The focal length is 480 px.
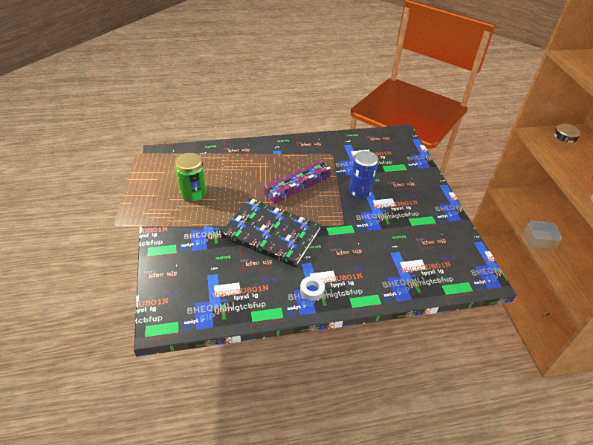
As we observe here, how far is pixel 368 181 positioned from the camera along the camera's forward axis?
133.0cm

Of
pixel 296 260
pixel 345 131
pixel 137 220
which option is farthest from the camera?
pixel 345 131

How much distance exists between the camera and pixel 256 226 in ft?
4.104

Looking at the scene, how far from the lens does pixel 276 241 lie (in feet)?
3.994

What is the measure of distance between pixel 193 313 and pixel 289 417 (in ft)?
2.649

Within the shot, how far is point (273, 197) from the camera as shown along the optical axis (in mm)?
1325

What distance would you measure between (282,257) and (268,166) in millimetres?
377

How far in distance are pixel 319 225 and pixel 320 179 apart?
0.196m

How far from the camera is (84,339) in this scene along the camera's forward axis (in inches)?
74.03

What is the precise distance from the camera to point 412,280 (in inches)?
46.18

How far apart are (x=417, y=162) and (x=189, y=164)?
27.36 inches

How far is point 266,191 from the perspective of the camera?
1345 millimetres

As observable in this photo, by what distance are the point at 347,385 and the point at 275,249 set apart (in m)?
0.833

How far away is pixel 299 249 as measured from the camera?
1.203 metres

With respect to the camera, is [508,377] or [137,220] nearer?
[137,220]

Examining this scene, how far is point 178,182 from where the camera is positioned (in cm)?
129.9

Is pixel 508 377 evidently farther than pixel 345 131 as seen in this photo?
Yes

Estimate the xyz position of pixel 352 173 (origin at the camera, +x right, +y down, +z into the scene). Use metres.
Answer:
(0.155, -0.136, 1.339)

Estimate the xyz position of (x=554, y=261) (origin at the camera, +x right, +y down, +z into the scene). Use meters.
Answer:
(0.970, 0.148, 1.820)

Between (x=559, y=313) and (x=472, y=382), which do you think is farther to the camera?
(x=559, y=313)

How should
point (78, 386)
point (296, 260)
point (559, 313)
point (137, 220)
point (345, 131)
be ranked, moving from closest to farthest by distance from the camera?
point (296, 260) < point (137, 220) < point (345, 131) < point (78, 386) < point (559, 313)

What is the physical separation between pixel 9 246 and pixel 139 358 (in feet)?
2.924

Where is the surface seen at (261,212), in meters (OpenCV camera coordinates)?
(-0.094, -0.028, 1.290)
